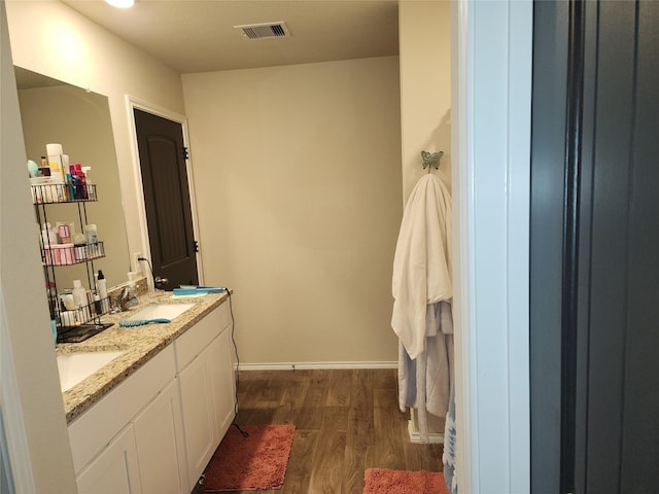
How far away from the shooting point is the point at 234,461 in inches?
92.9

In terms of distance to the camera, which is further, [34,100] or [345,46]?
[345,46]

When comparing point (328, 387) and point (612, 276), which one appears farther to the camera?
point (328, 387)

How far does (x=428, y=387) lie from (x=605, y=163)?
6.32ft

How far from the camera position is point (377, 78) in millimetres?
3189

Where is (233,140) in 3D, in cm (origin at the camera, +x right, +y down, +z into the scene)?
(-82, -90, 339)

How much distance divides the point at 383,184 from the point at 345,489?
217 cm

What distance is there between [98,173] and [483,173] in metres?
2.27

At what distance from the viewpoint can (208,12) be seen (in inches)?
89.2

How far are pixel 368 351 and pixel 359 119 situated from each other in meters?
1.95

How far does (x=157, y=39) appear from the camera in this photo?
2592mm

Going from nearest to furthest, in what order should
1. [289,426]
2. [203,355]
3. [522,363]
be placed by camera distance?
[522,363], [203,355], [289,426]

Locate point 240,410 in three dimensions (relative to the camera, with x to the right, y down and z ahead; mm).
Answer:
(-662, 1212, 2971)

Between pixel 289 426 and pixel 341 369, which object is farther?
pixel 341 369

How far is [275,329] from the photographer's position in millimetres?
3553

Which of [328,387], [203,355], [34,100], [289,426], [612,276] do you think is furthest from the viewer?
[328,387]

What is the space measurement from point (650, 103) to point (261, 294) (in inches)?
130

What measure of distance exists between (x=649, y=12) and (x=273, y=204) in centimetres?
312

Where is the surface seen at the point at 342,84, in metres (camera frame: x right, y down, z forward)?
(0.10, -1.31, 3.23)

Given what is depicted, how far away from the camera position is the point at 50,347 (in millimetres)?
882

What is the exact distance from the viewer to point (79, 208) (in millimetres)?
2076

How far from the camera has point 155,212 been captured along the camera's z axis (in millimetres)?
2801

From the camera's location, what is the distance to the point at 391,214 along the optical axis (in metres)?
3.30
